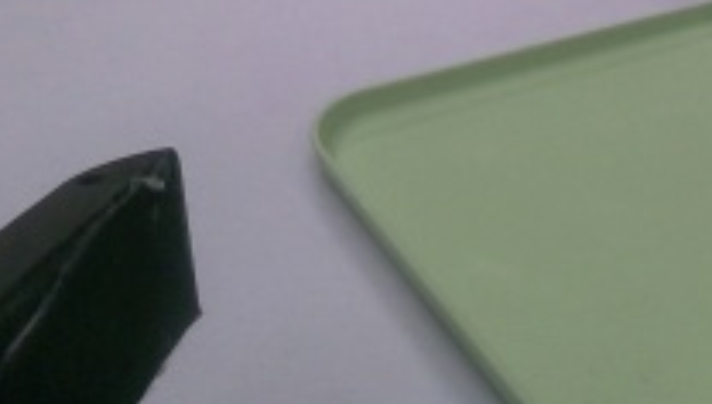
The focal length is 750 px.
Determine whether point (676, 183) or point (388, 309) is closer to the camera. Point (388, 309).
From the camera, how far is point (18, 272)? Roughly 6.9 centimeters.
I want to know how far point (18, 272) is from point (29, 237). Roughly 0.7 centimeters.
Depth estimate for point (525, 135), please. Roughly 29.9 centimeters.
